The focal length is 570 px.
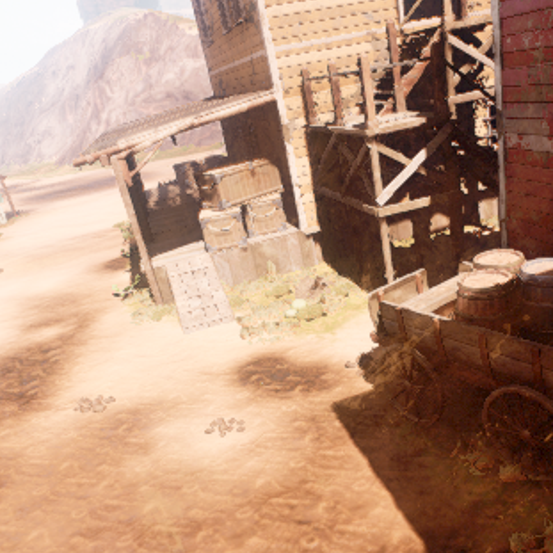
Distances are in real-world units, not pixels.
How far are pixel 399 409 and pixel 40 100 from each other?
3040 inches

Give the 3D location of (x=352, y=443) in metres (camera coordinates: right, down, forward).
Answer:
(1.02, 2.22, 7.22)

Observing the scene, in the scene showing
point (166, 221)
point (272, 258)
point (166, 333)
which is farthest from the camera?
point (166, 221)

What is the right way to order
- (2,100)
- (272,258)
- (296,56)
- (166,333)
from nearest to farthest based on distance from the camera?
(166,333)
(296,56)
(272,258)
(2,100)

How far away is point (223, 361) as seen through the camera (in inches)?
410

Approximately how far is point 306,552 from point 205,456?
2448 mm

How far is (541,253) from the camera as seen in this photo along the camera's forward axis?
8.27 m

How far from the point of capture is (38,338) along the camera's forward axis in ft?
44.9

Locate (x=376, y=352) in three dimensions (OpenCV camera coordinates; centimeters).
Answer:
(172, 134, 949)

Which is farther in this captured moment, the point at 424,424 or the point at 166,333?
the point at 166,333

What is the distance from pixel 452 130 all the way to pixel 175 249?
7.64 m

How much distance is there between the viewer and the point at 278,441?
7625 millimetres

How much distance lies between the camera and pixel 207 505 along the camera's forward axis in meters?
6.68

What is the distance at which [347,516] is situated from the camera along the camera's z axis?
19.6 feet

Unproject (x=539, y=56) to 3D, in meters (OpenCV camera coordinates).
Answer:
(3.45, -2.83, 7.50)

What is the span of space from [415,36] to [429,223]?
4333mm

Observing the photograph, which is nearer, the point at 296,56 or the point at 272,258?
the point at 296,56

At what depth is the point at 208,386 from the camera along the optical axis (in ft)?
31.5

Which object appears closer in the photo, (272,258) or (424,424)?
(424,424)

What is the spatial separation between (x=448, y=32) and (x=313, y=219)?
500 cm

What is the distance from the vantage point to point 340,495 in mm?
6330

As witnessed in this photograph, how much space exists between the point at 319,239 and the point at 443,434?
8294mm

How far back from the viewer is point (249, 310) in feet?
41.5
